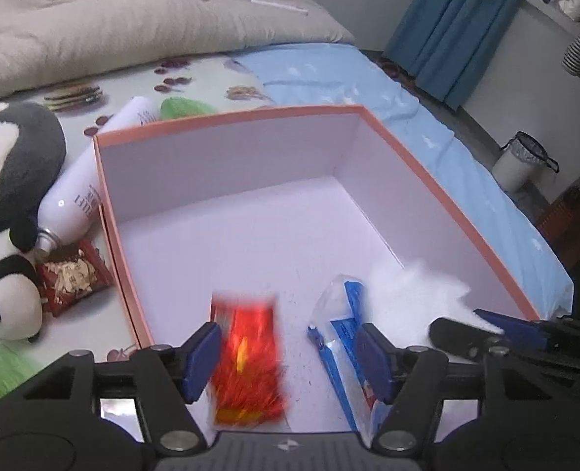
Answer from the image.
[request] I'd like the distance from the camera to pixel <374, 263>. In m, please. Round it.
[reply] 0.42 metres
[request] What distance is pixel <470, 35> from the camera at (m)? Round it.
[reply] 1.71 metres
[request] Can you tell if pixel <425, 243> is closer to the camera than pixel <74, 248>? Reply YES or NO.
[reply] NO
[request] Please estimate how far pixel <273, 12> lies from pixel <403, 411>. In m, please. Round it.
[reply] 0.85 metres
